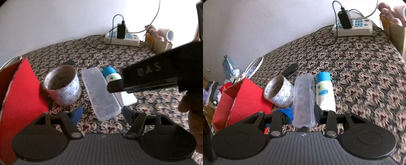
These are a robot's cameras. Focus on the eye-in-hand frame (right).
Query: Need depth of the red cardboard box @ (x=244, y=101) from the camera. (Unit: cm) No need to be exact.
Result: Maybe 21cm.
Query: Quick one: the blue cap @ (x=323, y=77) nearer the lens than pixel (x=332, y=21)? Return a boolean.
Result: true
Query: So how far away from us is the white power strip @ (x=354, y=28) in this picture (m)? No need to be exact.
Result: About 0.26m from the camera.
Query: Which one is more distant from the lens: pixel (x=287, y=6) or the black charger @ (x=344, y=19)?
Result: It's pixel (x=287, y=6).
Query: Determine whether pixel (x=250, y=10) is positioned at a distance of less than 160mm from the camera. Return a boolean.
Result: false
